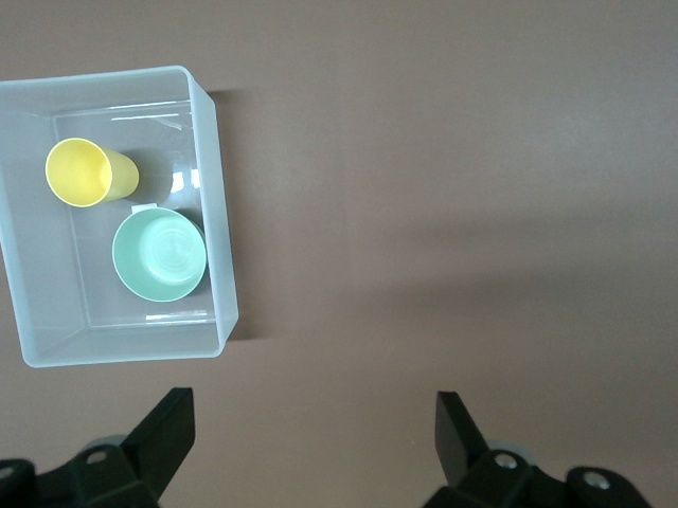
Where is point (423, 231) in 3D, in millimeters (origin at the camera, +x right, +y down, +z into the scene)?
(107, -36, 543)

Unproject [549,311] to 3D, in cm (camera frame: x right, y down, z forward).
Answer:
(28.1, 7.2, 55.4)

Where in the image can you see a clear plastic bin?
[211,212]

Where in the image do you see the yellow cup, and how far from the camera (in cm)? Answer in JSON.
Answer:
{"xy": [89, 174], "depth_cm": 50.9}

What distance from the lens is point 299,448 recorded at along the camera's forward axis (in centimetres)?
59.6

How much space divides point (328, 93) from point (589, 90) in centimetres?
32.8

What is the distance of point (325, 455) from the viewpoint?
0.596 meters

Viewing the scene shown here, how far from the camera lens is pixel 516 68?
510 mm

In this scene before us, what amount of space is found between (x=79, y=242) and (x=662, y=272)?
2.586 ft

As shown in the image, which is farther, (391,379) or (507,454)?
(391,379)

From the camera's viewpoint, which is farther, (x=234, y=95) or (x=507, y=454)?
(x=234, y=95)

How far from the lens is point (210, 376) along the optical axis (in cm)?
58.3

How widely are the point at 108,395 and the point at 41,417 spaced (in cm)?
10.9

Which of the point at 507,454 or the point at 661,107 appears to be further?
the point at 661,107

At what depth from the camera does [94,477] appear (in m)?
0.096

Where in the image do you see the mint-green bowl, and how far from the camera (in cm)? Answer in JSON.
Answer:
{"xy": [158, 254], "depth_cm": 55.5}

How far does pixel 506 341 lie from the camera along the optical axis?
22.12 inches

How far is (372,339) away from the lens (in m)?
0.567

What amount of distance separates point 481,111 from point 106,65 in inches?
19.06

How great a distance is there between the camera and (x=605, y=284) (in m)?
0.546
